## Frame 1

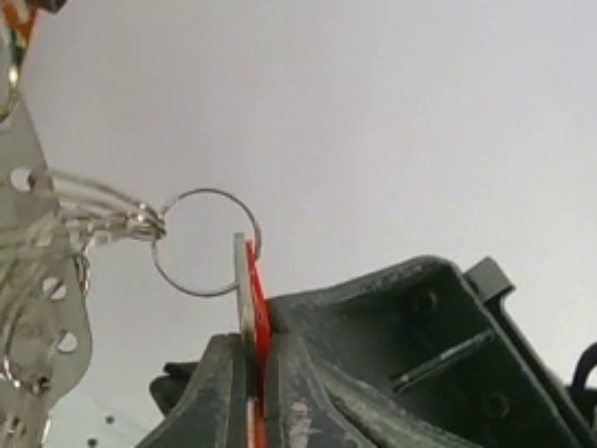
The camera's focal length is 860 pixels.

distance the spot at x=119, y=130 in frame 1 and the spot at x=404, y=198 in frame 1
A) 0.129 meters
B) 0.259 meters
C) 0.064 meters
B)

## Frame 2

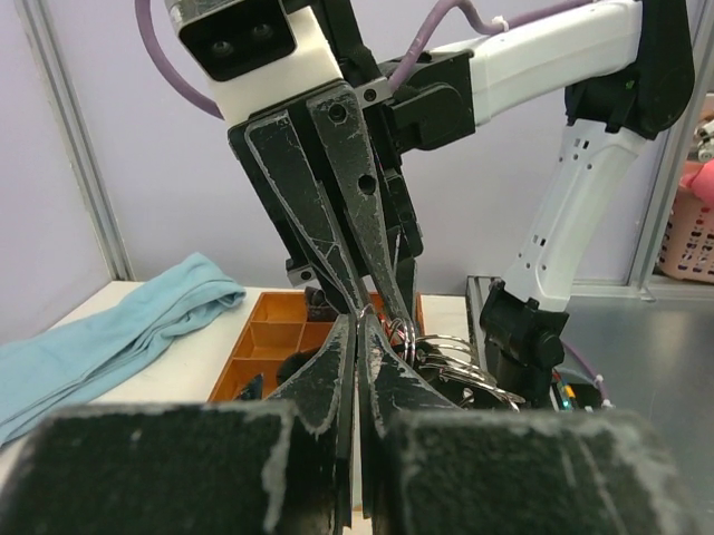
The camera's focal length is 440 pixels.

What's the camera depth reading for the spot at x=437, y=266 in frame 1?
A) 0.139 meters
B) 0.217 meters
B)

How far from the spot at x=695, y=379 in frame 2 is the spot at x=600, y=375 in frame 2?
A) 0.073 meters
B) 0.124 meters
B)

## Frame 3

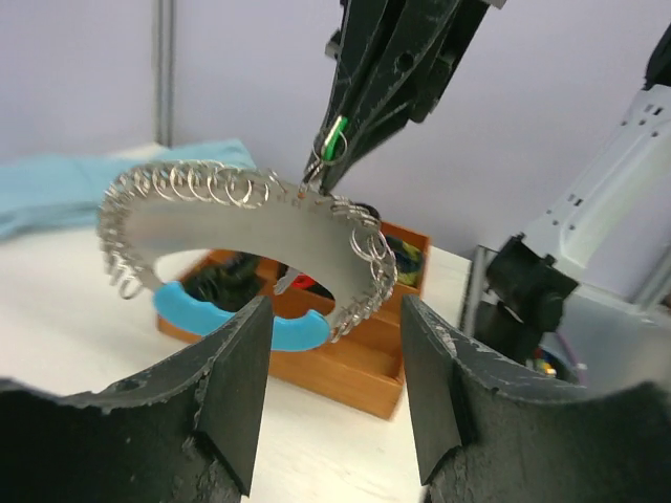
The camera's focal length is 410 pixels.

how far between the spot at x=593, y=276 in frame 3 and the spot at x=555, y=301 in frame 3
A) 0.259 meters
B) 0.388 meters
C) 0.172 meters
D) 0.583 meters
B)

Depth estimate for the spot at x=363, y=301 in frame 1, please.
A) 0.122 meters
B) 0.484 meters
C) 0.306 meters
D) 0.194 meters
D)

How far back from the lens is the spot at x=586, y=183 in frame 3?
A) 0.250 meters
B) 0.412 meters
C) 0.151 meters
B)

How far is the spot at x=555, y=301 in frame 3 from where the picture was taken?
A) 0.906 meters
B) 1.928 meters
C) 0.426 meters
C)

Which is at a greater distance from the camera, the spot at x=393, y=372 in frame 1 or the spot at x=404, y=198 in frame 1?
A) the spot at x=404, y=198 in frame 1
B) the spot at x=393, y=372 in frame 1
A)

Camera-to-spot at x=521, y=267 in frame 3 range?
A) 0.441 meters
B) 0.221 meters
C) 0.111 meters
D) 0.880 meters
A)

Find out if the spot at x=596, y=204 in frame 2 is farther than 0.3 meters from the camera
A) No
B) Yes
B)

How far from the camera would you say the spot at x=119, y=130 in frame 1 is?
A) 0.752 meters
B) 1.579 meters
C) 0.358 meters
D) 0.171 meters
A)

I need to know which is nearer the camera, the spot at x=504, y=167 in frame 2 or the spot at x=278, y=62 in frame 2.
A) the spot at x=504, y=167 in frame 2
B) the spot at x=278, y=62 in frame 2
B)

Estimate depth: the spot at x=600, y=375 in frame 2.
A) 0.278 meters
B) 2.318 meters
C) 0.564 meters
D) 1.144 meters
C)

